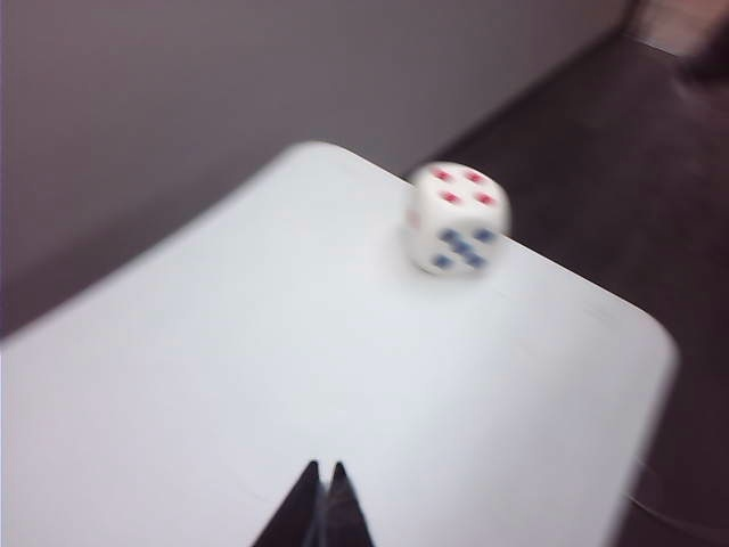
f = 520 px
1. Determine the distance from the surface at x=671, y=166 to the surface at x=370, y=388. (Unit: cm) Round it.
205
2. Camera-to-surface at x=71, y=18 range, in cm? Round it.
63
3. How far from the camera would you say the surface at x=107, y=70 is, in cm? Round it.
70
4. What's the depth to the surface at x=370, y=388, in cm? Round it.
42
